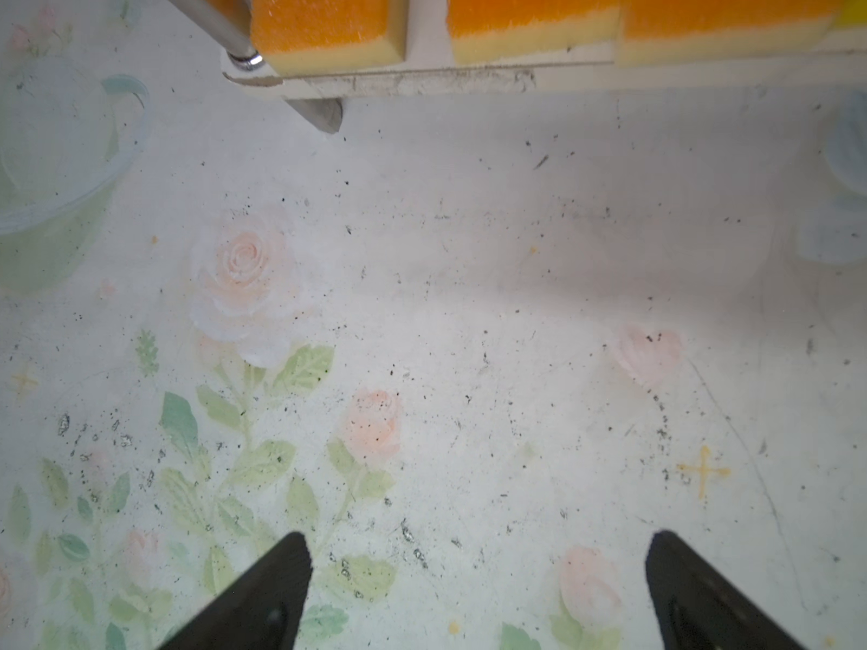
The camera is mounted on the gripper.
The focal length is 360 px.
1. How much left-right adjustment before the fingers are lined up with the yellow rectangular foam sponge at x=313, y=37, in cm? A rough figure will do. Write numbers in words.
Left: eight centimetres.
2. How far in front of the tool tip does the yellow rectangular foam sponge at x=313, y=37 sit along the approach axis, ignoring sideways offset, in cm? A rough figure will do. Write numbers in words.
Fourteen centimetres.
